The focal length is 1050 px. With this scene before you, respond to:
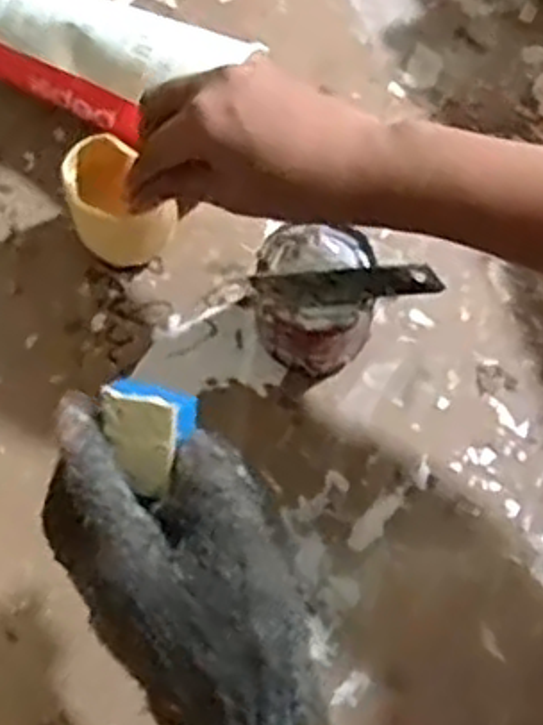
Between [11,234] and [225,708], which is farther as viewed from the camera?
[11,234]

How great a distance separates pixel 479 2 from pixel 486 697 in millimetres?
432

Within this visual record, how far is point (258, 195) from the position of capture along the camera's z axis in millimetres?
490

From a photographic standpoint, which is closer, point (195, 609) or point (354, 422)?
point (195, 609)

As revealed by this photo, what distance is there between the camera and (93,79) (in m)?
0.58

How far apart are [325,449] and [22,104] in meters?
0.28

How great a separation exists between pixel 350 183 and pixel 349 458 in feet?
0.58

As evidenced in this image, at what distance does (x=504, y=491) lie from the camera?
1.922 ft

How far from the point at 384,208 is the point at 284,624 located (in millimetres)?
183

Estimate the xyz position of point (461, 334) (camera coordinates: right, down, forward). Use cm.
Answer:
(11.1, -1.7, 61.4)

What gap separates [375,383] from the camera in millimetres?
602

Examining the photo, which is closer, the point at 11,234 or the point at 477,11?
the point at 11,234

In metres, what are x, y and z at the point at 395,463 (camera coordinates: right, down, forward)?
(0.068, 0.054, 0.586)

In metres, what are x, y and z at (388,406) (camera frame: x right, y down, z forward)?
(0.066, 0.024, 0.598)

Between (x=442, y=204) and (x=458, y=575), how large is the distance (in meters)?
0.21

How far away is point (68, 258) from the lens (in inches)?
24.20

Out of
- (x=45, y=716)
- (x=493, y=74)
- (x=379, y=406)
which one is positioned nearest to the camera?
(x=45, y=716)

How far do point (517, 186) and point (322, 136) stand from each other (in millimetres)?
90

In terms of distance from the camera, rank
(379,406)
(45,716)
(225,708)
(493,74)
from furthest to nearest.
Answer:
(493,74) → (379,406) → (45,716) → (225,708)

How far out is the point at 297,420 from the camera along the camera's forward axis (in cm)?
59.1

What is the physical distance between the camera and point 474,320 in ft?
2.03

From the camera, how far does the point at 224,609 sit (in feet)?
1.34

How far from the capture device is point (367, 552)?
571 mm
